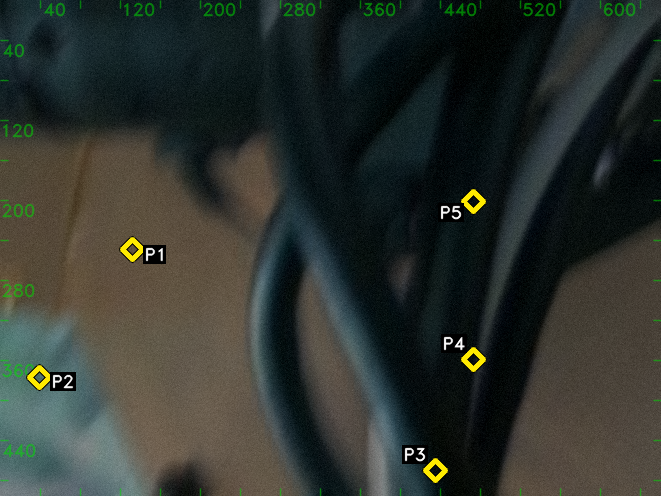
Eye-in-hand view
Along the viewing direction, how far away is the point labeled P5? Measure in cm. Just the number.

10.1

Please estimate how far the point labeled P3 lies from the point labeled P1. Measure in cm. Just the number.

79.4

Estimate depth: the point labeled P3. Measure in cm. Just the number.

8.5

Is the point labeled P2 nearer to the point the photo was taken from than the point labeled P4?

no

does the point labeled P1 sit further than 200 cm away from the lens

no

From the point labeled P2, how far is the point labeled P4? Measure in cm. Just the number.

103.5

